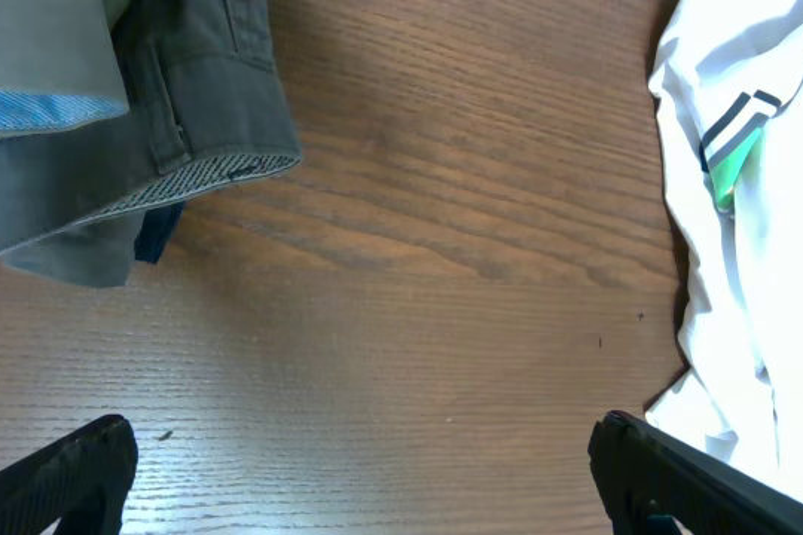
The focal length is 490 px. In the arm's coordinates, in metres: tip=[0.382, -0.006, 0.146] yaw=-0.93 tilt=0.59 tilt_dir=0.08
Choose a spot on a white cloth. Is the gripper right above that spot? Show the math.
White cloth: at (750, 407)
Where the gripper would land: (256, 344)
Gap right in the image: about 0.336 m
Gap up in the image: about -0.052 m
Image right, in the arm's axes = (cos(yaw), sin(yaw)) = (cos(-0.93), sin(-0.93)) = (0.598, -0.802)
Image up, in the arm's axes = (-sin(yaw), cos(yaw)) = (0.802, 0.598)
Move = gap right * image right + gap up * image up = 0.336 * (0.598, -0.802) + (-0.052) * (0.802, 0.598) = (0.159, -0.301) m
New position = tip + move = (0.382, -0.006) + (0.159, -0.301) = (0.541, -0.307) m
Distance to move = sqrt(0.159^2 + (-0.301)^2) = 0.340 m
Lined up (within 0.02 m)? 0.340 >= 0.02, so no
